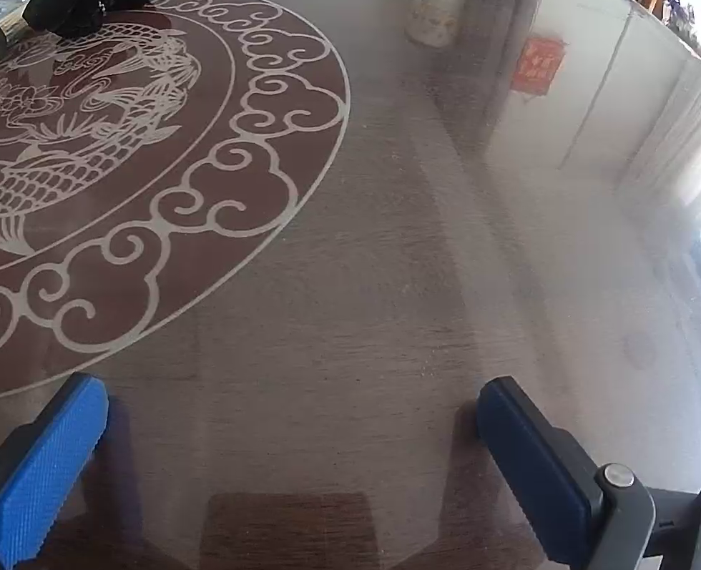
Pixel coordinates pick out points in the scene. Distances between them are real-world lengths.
* **the spot at pixel (528,222) distance from the spot at pixel (188,432):** 14cm.
* **the spot at pixel (330,442) distance from viewpoint:** 11cm.
* **depth to the spot at pixel (167,241):** 14cm.
* **the spot at pixel (528,222) distance from viewpoint:** 16cm.
* **range offset the spot at pixel (145,219) behind the spot at pixel (221,552):** 5cm.
* **the spot at pixel (451,558) z-depth:** 10cm.
* **the spot at pixel (188,432) z-depth:** 11cm.
